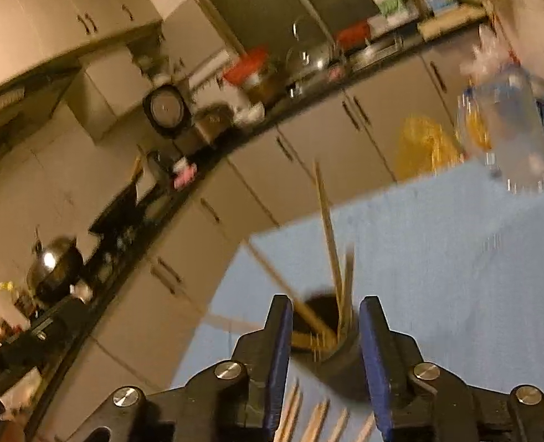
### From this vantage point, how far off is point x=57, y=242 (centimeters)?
116.0 cm

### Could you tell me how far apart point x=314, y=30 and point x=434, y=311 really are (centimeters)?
187.2 cm

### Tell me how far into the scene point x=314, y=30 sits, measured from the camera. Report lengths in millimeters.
1757 mm

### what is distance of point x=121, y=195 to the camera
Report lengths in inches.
54.7 in

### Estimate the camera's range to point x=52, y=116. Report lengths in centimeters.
148.3 cm

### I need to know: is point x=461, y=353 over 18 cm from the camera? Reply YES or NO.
YES

